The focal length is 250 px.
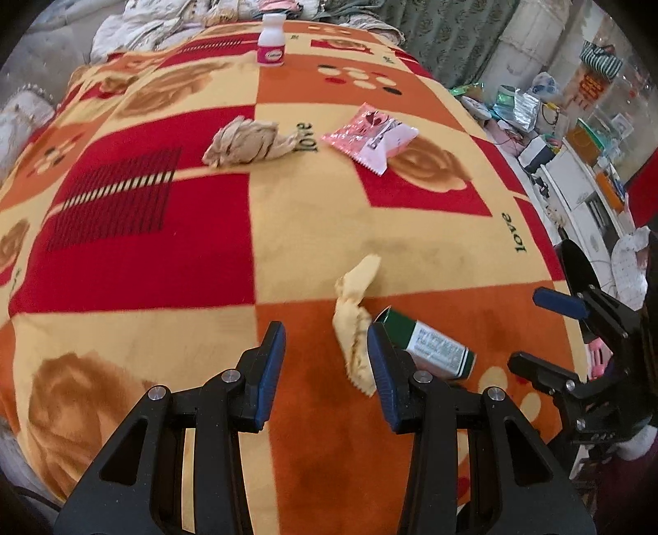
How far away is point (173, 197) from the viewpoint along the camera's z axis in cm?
18.3

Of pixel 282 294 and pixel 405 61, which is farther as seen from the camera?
pixel 405 61

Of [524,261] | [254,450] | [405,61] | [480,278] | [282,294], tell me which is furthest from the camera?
[405,61]

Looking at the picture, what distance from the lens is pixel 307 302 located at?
0.17 m

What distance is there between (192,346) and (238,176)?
146 mm

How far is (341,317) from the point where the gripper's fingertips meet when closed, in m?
0.02

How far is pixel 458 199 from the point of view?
0.24 m

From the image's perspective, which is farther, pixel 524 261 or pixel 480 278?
pixel 524 261

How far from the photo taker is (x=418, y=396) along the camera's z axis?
7.2 cm

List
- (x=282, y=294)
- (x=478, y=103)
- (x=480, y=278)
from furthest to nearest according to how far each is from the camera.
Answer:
(x=478, y=103) → (x=480, y=278) → (x=282, y=294)

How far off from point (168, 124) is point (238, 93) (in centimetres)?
10.5

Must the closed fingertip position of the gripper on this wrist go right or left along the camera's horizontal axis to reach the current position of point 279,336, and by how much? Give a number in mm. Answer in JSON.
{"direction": "left", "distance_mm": 20}

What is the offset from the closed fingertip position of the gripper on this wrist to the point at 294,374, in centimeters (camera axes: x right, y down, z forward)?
(-1.9, 2.9, 1.4)

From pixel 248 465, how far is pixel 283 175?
22.4 centimetres

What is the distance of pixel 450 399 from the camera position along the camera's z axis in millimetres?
65

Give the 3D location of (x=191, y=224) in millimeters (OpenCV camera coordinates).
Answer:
(-104, -34, 175)

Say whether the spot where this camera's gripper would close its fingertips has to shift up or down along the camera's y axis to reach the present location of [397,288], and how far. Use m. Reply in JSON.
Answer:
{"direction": "up", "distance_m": 0.020}

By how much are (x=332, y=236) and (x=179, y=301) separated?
4.76 inches

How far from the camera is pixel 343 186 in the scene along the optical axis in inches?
8.60

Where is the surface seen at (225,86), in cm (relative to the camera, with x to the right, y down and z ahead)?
(-14.6, -26.5, 27.7)

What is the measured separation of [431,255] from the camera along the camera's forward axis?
0.662ft

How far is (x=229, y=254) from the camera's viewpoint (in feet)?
0.56

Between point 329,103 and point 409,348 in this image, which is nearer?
point 409,348

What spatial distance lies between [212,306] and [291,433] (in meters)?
0.09

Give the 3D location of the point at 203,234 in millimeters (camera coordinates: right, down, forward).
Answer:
(-92, -26, 174)

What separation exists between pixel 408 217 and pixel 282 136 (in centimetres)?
13.8

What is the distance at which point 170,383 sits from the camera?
0.411 ft
